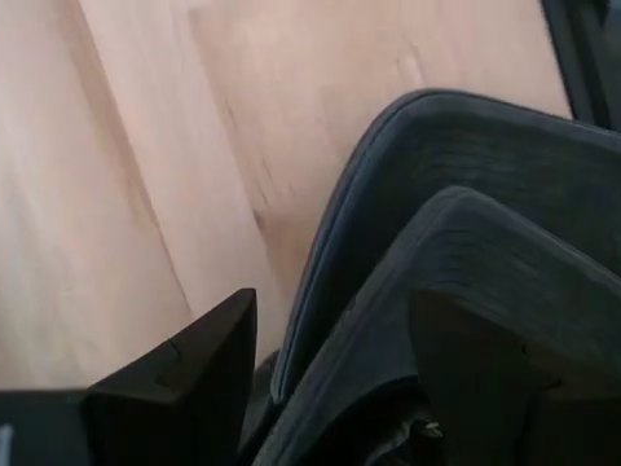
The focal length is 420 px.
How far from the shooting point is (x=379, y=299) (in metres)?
0.140

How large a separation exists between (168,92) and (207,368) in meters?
0.178

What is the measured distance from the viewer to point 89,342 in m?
0.222

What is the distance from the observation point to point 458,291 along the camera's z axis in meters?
0.189

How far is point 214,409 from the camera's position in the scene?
69mm

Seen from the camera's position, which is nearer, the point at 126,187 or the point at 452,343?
the point at 452,343

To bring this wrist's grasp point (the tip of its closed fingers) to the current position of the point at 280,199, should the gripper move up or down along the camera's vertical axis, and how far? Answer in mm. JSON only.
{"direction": "up", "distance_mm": 37}

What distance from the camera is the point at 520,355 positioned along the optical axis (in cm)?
6.9

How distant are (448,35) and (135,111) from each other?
6.23 inches

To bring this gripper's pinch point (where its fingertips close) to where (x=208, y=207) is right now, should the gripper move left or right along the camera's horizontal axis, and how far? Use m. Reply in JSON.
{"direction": "left", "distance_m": 0.059}

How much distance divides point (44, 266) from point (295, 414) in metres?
0.169

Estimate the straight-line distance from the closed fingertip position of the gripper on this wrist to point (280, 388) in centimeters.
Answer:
4.2

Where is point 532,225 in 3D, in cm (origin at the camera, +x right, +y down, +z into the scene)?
(10.1, -0.3, 19.2)

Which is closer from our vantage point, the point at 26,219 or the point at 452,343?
the point at 452,343

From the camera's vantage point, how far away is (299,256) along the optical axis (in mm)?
215

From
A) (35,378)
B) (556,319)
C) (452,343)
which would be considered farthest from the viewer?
(35,378)

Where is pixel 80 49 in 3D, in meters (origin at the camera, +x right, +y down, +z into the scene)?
(-0.115, -0.091, 0.205)

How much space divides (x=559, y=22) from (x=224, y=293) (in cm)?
20.9

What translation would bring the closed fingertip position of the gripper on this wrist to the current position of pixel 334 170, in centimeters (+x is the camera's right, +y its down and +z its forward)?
(0.5, -5.1, 10.1)

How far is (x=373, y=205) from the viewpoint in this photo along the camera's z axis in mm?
165

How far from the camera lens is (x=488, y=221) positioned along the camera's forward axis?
0.613 feet

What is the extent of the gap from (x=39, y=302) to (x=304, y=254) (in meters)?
0.147

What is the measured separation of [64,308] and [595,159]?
0.274m

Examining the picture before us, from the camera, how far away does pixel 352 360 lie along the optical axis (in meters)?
0.137

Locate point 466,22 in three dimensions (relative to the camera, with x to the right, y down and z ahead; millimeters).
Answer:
(74, -100, 202)

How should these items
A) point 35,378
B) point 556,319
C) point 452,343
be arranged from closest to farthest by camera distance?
point 452,343 < point 556,319 < point 35,378

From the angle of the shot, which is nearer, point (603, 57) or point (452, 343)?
point (452, 343)
